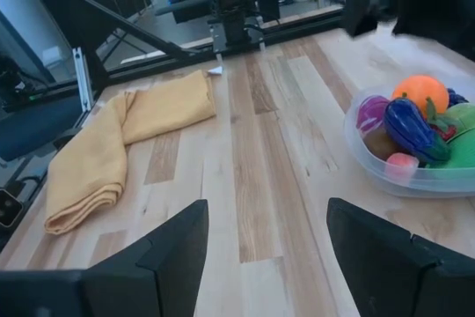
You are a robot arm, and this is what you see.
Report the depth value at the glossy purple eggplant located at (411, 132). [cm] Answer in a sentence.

In camera coordinates, the glossy purple eggplant located at (411, 132) has a depth of 26.7 cm.

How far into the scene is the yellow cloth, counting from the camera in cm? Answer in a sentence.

The distance from the camera to the yellow cloth is 55.4 cm.

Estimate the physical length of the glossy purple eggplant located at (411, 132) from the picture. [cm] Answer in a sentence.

Measured along its longest side, the glossy purple eggplant located at (411, 132) is about 7.1 cm.

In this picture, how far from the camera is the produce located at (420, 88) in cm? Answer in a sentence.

In camera coordinates, the produce located at (420, 88) has a depth of 29.4 cm.

